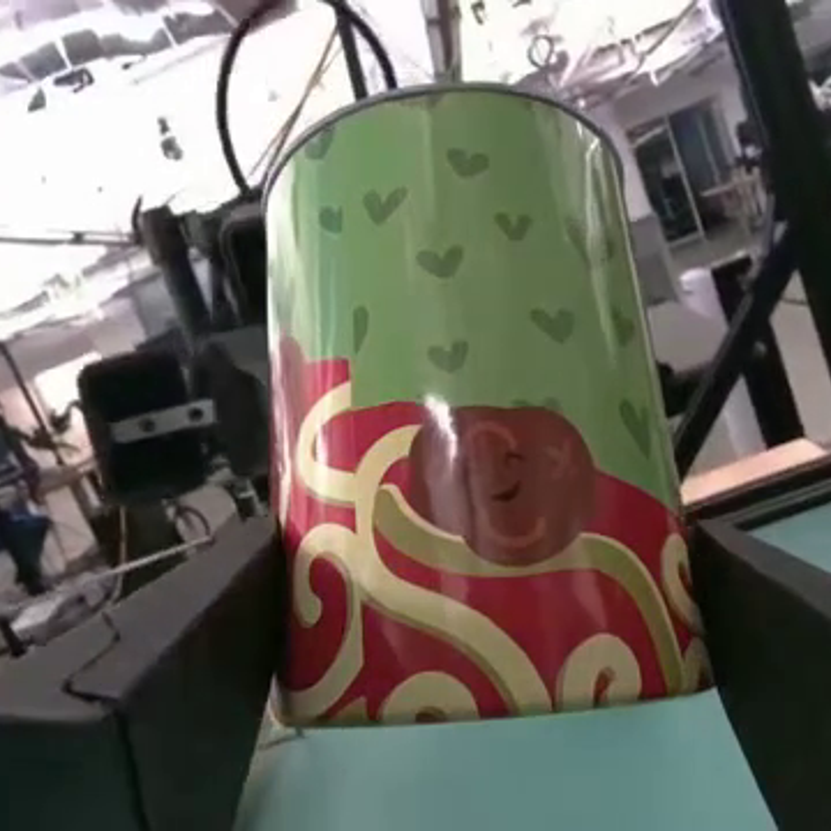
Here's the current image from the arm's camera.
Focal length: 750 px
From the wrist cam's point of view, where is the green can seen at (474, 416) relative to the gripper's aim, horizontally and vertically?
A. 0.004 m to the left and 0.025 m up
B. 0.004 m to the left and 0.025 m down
A. 0.004 m to the left and 0.025 m up
